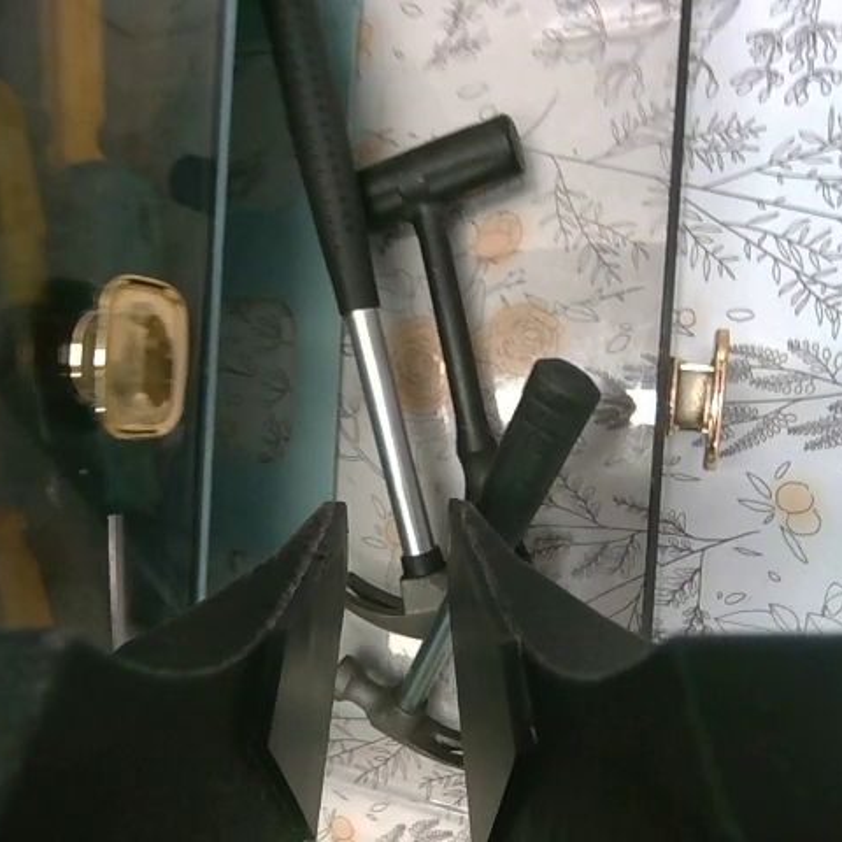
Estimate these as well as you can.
Question: Excluding the object nearer the right edge of the view, which one remains, the brass knob at (695, 381) or the black grip at (314, 109)?
Answer: The black grip.

Question: For an observer opposite the camera and looking at it, does the black grip at (314, 109) appear to the right of the brass knob at (695, 381)?
Answer: Yes.

